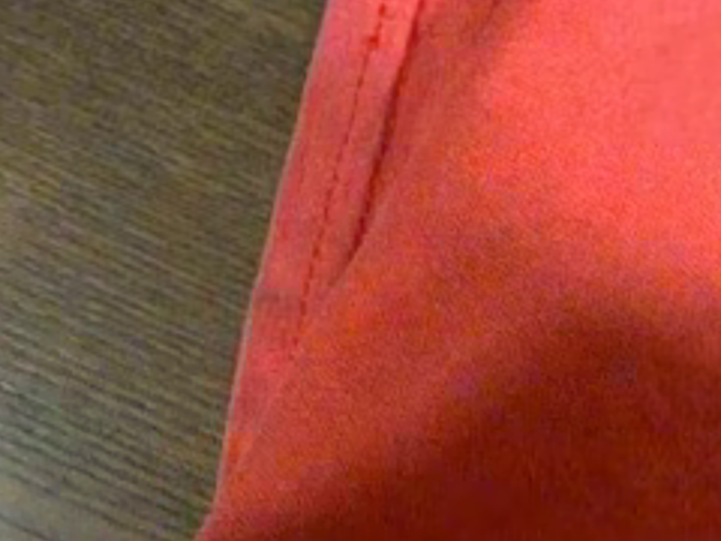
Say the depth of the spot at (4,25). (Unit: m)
0.163 metres
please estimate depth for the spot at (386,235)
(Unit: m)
0.158 metres
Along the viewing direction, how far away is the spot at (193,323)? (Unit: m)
0.162 metres
